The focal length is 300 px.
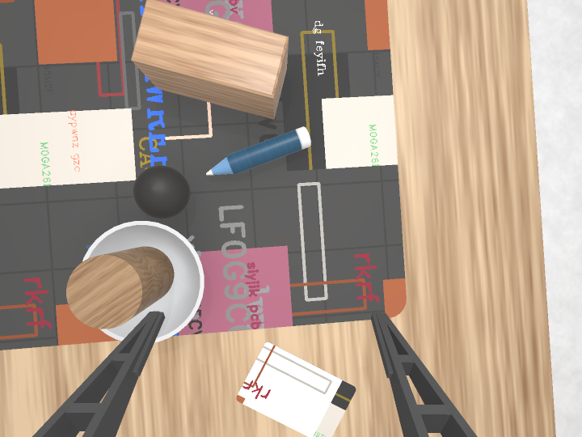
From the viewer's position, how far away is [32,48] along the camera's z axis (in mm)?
240

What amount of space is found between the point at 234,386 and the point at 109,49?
290 millimetres

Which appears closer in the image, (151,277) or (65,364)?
(151,277)

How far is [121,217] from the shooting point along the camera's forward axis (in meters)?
0.243

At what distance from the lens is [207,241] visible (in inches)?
9.67

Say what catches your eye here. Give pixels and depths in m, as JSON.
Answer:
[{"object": "marker", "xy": [263, 152], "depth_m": 0.231}, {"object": "bowl", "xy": [183, 268], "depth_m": 0.240}, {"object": "ball", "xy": [162, 192], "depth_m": 0.206}, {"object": "card", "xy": [295, 392], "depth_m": 0.249}, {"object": "block", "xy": [211, 58], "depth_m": 0.199}, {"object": "cylinder", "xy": [118, 286], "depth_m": 0.181}]

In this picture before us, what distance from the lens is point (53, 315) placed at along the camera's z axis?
240mm

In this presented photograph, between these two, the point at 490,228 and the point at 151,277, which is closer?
the point at 151,277

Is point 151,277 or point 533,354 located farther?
point 533,354

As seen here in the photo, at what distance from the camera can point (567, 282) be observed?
117.5 centimetres

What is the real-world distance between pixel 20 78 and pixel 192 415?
0.992 ft

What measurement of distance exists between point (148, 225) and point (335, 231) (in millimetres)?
144

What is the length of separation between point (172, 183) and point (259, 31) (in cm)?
11.7

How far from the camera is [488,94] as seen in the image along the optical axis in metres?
0.257

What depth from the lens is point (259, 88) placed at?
0.658 feet

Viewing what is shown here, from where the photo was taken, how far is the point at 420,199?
0.834ft

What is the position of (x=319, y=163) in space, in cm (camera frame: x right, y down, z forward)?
(2.4, -4.5, 25.0)

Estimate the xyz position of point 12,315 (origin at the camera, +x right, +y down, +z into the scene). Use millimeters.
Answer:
(-221, 77, 239)
